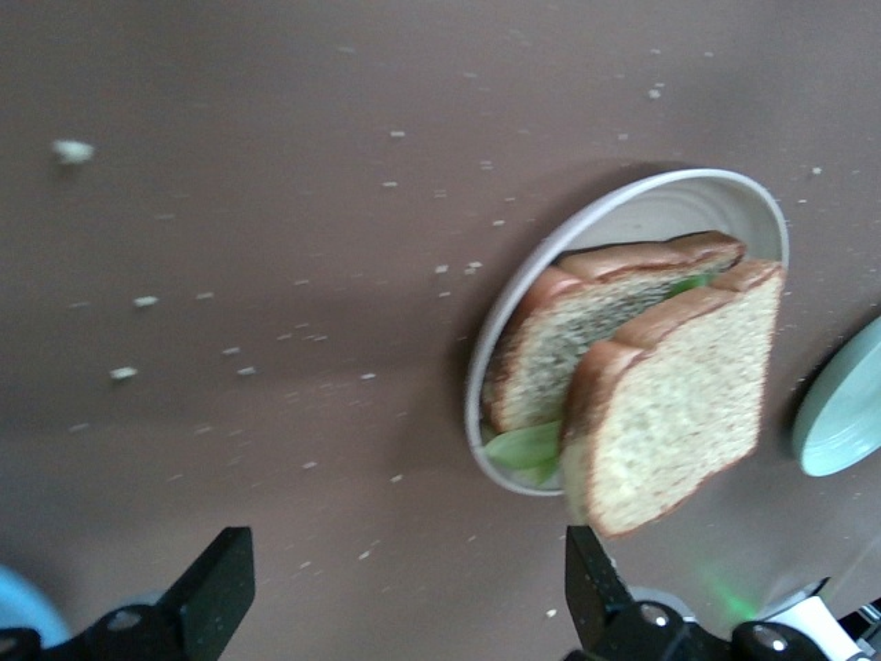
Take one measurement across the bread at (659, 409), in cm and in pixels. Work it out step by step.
True size ≈ 12.9 cm
Edges: (562, 467), (771, 343)
Size in pixels = √((771 − 562)² + (467 − 343)²) = 243 px
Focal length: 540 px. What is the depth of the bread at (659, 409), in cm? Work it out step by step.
Distance from the camera = focal length × true size ÷ size in pixels = 540 × 12.9 ÷ 243 = 28.7 cm
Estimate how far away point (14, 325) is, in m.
0.177
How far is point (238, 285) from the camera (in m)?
0.202
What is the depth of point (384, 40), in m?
0.178
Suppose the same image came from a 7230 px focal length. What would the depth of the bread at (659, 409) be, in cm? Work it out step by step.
Distance from the camera = focal length × true size ÷ size in pixels = 7230 × 12.9 ÷ 243 = 383.8 cm
